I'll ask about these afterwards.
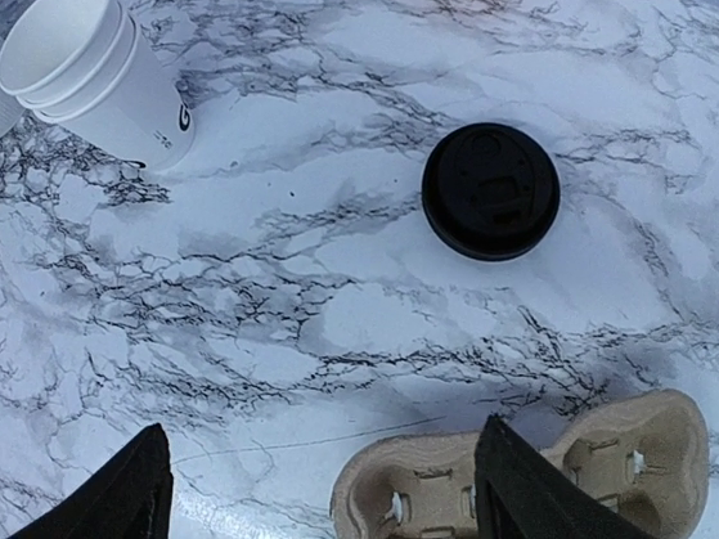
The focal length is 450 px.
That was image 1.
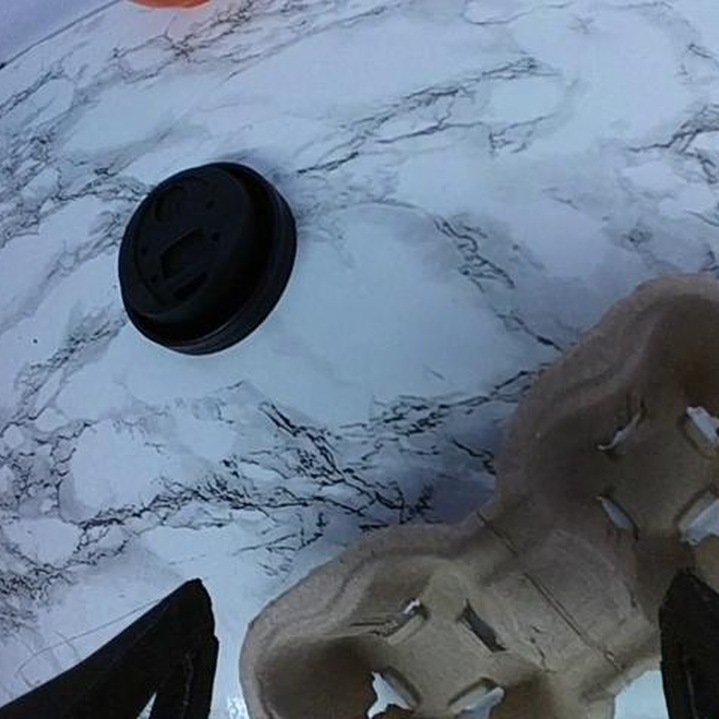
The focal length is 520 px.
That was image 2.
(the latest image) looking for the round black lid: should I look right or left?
left
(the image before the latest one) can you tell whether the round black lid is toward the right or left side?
right
